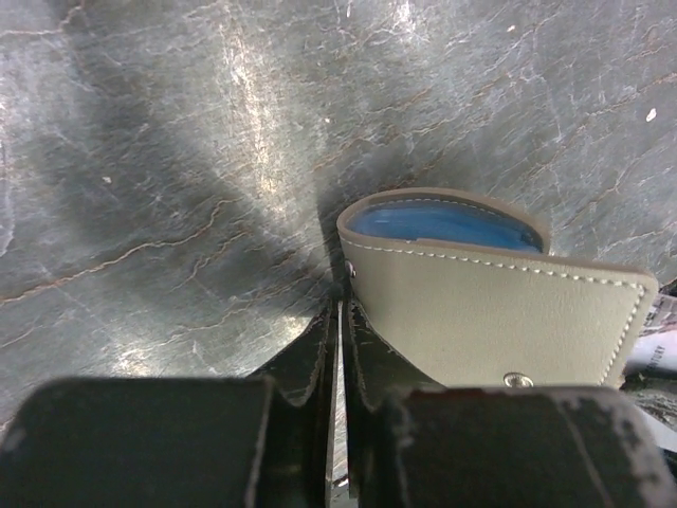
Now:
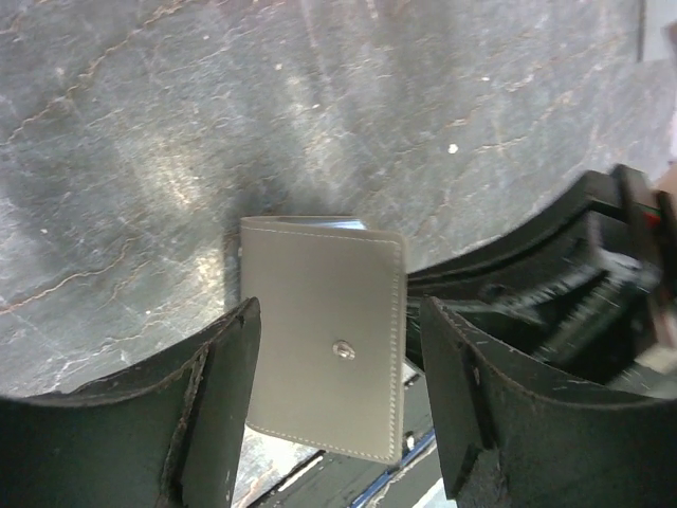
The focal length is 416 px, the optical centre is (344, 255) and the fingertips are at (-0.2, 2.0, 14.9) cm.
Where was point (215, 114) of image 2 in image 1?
[373, 22]
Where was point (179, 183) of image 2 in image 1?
[303, 126]
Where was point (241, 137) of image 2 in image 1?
[402, 64]
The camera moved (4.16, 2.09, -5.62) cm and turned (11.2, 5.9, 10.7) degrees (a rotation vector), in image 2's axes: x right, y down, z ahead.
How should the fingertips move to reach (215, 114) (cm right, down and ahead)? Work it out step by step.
Match in image 1: (373, 22)
Lens distortion: small
With the camera's turn undone = (373, 22) rotated by (-11.2, -5.9, -10.7) degrees = (297, 121)
Shift in x = 297 - 215 = 82 px
Pixels from centre = 297 - 344 = -47 px
Depth = (focal length × move right - pixels from centre × move ahead) / shift = (416 × 4.16 - (-47) × (-5.62)) / 82 = (1730.56 - 264.14) / 82 = 1466.42 / 82 = 17.9 cm
Right of the camera = (x - centre x) × depth / focal length = (215 - 344) × 17.9 / 416 = -5.6 cm
Down from the camera = (y - centre y) × depth / focal length = (114 - 255) × 17.9 / 416 = -6.1 cm
Offset = (right, down, depth) - fingertips = (-5.6, -6.1, 17.9) - (-0.2, 2.0, 14.9) = (-5.4, -8.1, 3.0) cm
Between the fingers? no
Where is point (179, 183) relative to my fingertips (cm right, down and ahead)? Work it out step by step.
Match in image 1: (303, 126)
Lens distortion: small
With the camera's turn undone = (303, 126) rotated by (-11.2, -5.9, -10.7) degrees = (246, 223)
Shift in x = 246 - 179 = 67 px
Pixels from centre = 246 - 344 = -98 px
Depth = (focal length × move right - pixels from centre × move ahead) / shift = (416 × 4.16 - (-98) × (-5.62)) / 67 = (1730.56 - 550.76) / 67 = 1179.8 / 67 = 17.6 cm
Right of the camera = (x - centre x) × depth / focal length = (179 - 344) × 17.6 / 416 = -7.0 cm
Down from the camera = (y - centre y) × depth / focal length = (183 - 255) × 17.6 / 416 = -3.0 cm
Offset = (right, down, depth) - fingertips = (-7.0, -3.0, 17.6) - (-0.2, 2.0, 14.9) = (-6.8, -5.0, 2.7) cm
Between the fingers? no
